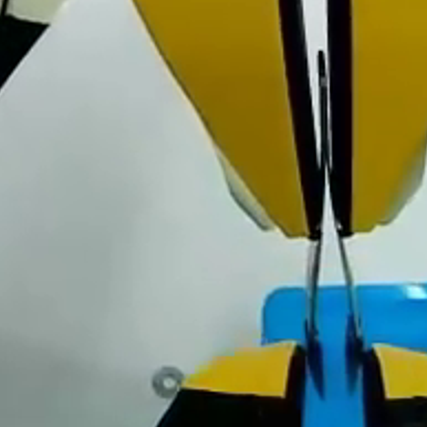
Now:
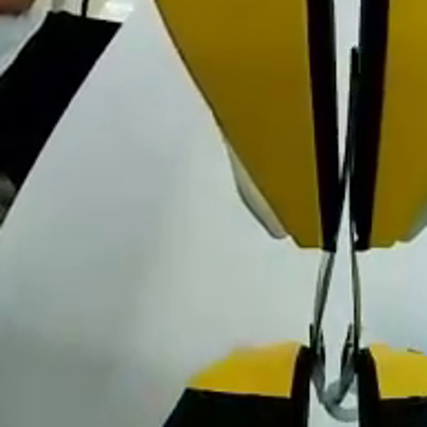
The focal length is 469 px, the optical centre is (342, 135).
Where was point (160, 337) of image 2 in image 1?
[41, 319]
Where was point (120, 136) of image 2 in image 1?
[27, 138]
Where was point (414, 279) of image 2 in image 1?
[274, 276]
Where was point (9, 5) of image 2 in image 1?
out of view
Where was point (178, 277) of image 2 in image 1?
[60, 267]
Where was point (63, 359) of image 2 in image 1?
out of view
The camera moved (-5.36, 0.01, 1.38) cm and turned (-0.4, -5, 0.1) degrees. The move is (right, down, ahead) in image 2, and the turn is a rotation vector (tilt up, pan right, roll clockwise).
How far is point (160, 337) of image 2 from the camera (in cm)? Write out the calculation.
Match in image 1: (41, 319)
Lens distortion: too large to triangulate
Estimated depth ≈ 19.3 cm
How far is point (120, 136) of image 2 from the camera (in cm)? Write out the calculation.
Match in image 1: (27, 138)
Lens distortion: too large to triangulate
Estimated depth ≈ 29.0 cm
